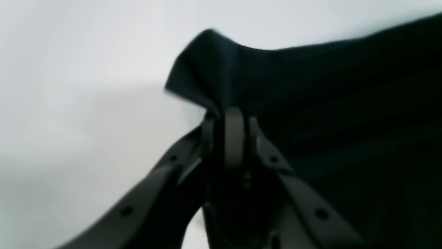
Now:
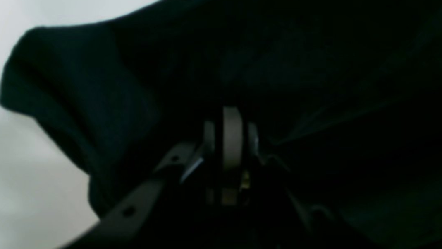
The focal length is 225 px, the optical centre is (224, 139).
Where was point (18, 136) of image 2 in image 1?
[119, 174]
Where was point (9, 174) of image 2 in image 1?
[91, 205]
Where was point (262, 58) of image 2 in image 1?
[336, 161]
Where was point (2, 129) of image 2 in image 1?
[107, 166]
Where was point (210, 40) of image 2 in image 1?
[306, 143]
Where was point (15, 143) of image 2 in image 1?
[113, 180]
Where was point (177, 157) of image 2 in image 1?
on the gripper
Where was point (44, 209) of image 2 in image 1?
hidden
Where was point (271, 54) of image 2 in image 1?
[342, 160]
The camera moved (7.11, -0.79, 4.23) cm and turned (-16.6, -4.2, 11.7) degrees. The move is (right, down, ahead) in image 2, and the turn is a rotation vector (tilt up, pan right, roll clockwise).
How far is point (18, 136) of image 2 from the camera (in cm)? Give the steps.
In image 1: (119, 174)
Lens distortion: small
Corrected for the turn = (119, 174) rotated by (16.6, 4.2, -11.7) degrees = (142, 127)
Shift in x = 142 − 18 = 124 px
Pixels from centre = 142 − 224 = -82 px
Depth = (focal length × move right − pixels from centre × move ahead) / shift = (225 × 7.11 − (-82) × 4.23) / 124 = (1599.75 − (-346.86)) / 124 = 1946.61 / 124 = 15.7 cm
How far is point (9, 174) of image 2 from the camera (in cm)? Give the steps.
In image 1: (91, 205)
Lens distortion: small
Corrected for the turn = (91, 205) rotated by (16.6, 4.2, -11.7) degrees = (127, 159)
Shift in x = 127 − 9 = 118 px
Pixels from centre = 127 − 224 = -97 px
Depth = (focal length × move right − pixels from centre × move ahead) / shift = (225 × 7.11 − (-97) × 4.23) / 118 = (1599.75 − (-410.31)) / 118 = 2010.06 / 118 = 17.0 cm
